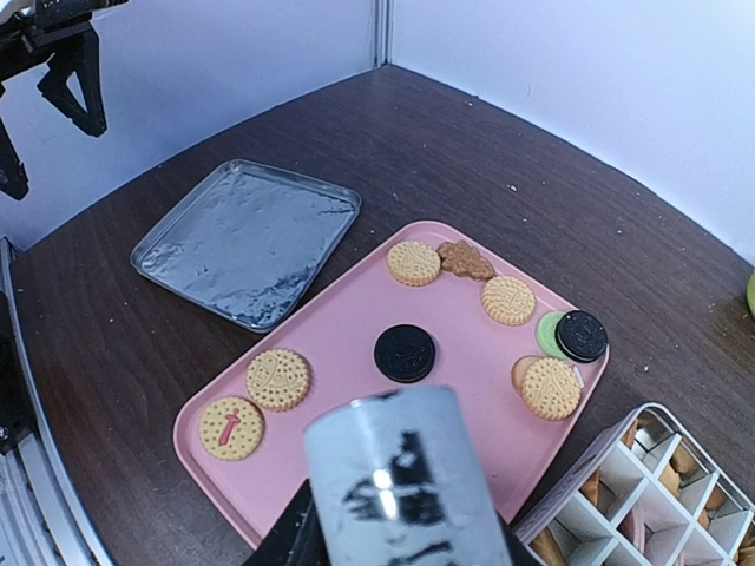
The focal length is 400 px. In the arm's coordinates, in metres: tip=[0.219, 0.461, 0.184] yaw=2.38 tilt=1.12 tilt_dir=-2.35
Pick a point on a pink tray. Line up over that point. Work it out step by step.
Pink tray: pixel (334, 330)
Spot straight below the gripper: (389, 494)
Error right in the image ~ -0.037 m
Error up in the image ~ 0.156 m
Image right, in the arm's axes = (cos(yaw), sin(yaw)) = (cos(2.38), sin(2.38)) = (-0.724, 0.690)
Image up, in the arm's axes = (-sin(yaw), cos(yaw)) = (-0.690, -0.724)
Move = error right * image right + error up * image up = -0.037 * (-0.724, 0.690) + 0.156 * (-0.690, -0.724) = (-0.081, -0.138) m
Target = tip + move = (0.219, 0.461) + (-0.081, -0.138) = (0.138, 0.323) m
Distance to move = sqrt((-0.081)**2 + (-0.138)**2) = 0.160 m
Lined up to begin with (within 0.02 m)? 0.160 >= 0.02, so no
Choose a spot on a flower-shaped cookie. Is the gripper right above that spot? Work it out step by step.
Flower-shaped cookie: pixel (463, 260)
Spot straight below the gripper: (389, 494)
Error right in the image ~ 0.073 m
Error up in the image ~ 0.225 m
Image right, in the arm's axes = (cos(yaw), sin(yaw)) = (cos(2.38), sin(2.38)) = (-0.724, 0.690)
Image up, in the arm's axes = (-sin(yaw), cos(yaw)) = (-0.690, -0.724)
Move = error right * image right + error up * image up = 0.073 * (-0.724, 0.690) + 0.225 * (-0.690, -0.724) = (-0.208, -0.113) m
Target = tip + move = (0.219, 0.461) + (-0.208, -0.113) = (0.011, 0.348) m
Distance to move = sqrt((-0.208)**2 + (-0.113)**2) = 0.237 m
Lined up (within 0.02 m)? 0.237 >= 0.02, so no
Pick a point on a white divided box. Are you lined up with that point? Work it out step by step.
White divided box: pixel (638, 525)
Spot straight below the gripper: (389, 494)
Error right in the image ~ 0.159 m
Error up in the image ~ -0.017 m
Image right, in the arm's axes = (cos(yaw), sin(yaw)) = (cos(2.38), sin(2.38)) = (-0.724, 0.690)
Image up, in the arm's axes = (-sin(yaw), cos(yaw)) = (-0.690, -0.724)
Move = error right * image right + error up * image up = 0.159 * (-0.724, 0.690) + (-0.017) * (-0.690, -0.724) = (-0.103, 0.122) m
Target = tip + move = (0.219, 0.461) + (-0.103, 0.122) = (0.116, 0.583) m
Distance to move = sqrt((-0.103)**2 + 0.122**2) = 0.160 m
Lined up (within 0.02 m)? 0.160 >= 0.02, so no
